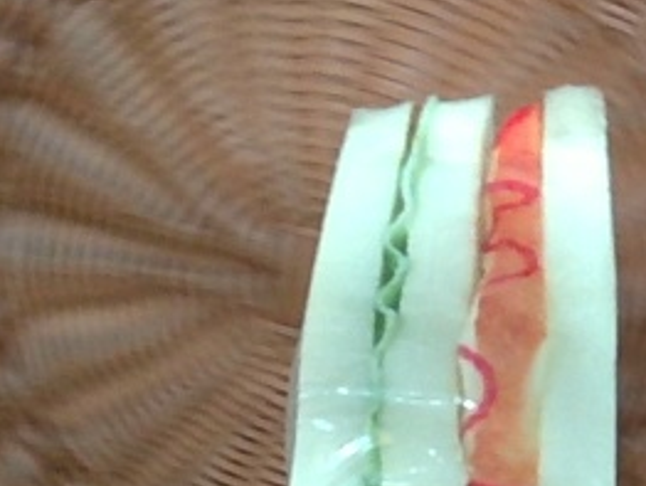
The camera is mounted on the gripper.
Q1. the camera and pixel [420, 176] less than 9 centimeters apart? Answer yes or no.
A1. no

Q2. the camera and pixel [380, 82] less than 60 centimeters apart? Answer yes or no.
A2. yes

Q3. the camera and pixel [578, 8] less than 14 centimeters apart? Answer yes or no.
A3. no

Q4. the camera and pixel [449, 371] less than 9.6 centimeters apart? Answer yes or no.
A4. no

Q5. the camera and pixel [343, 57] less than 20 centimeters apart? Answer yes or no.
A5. no

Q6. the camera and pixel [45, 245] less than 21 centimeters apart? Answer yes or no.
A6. no

